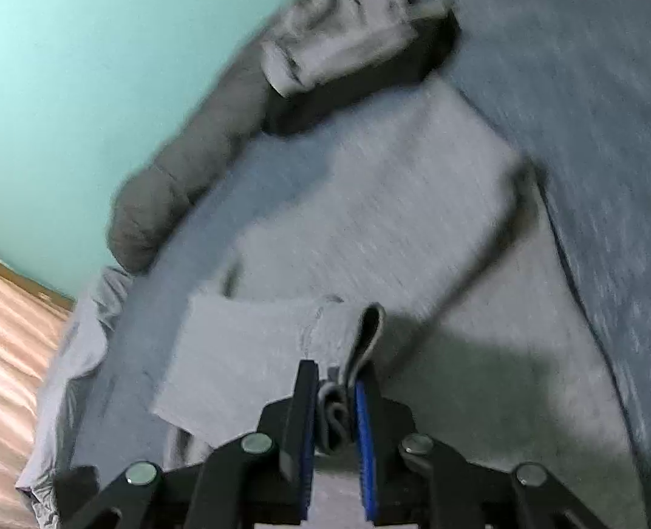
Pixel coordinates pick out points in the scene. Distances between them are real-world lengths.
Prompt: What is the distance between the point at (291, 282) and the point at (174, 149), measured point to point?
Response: 86.9 cm

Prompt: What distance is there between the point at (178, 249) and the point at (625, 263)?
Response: 100.1 cm

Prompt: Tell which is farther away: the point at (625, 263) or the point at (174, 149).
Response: the point at (174, 149)

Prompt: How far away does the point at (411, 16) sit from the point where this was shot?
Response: 49.2 cm

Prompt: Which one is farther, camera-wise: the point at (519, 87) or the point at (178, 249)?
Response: the point at (178, 249)

